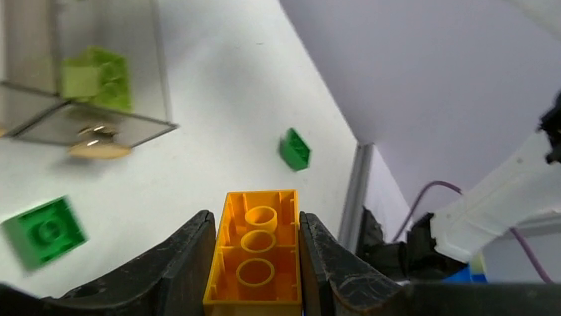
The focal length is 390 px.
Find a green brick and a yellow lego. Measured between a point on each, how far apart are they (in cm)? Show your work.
Green brick: pixel (42, 233), depth ≈ 22.4 cm
Yellow lego: pixel (253, 298), depth ≈ 12.5 cm
Offset across the image ≈ 12.6 cm
Depth offset = 22.4 − 12.5 = 9.9 cm
Distance = √(offset across the image² + depth offset²) = √(12.6² + 9.9²) = 16.0 cm
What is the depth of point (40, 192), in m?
0.250
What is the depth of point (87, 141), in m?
0.240
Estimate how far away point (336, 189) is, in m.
0.624
